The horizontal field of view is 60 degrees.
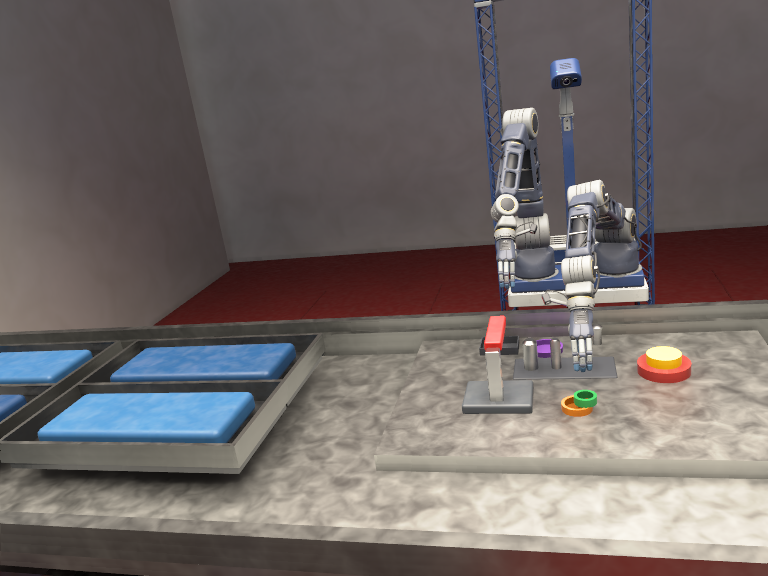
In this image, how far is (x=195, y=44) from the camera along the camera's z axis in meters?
6.243

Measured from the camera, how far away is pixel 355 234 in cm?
653.0

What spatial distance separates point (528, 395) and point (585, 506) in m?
0.376

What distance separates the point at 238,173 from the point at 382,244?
1.609 meters

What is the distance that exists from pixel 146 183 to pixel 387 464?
4480 mm

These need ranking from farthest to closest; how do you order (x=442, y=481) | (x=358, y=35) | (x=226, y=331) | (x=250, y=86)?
(x=250, y=86) → (x=358, y=35) → (x=226, y=331) → (x=442, y=481)

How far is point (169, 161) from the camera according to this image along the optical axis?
5.753 m

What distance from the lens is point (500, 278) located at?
1.914m

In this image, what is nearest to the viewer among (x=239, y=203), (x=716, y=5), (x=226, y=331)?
(x=226, y=331)

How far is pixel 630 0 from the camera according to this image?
7.375 ft

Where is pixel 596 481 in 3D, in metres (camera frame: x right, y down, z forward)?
(0.468, 0.426, 1.455)

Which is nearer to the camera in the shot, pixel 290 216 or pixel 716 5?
pixel 716 5

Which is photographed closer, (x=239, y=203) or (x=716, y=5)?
(x=716, y=5)

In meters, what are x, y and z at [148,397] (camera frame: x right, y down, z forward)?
(-0.666, 0.310, 1.868)

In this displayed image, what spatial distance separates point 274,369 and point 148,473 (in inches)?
17.39

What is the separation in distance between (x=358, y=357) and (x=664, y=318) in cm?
98.0

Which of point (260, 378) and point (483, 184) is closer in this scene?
point (260, 378)

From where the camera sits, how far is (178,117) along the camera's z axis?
19.444 ft

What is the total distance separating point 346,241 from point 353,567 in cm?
539.9

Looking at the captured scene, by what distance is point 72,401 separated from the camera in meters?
1.999

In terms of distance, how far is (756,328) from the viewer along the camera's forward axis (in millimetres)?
1930

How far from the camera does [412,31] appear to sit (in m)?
5.751

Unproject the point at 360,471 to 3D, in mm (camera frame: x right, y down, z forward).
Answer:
(-58, 449, 1617)
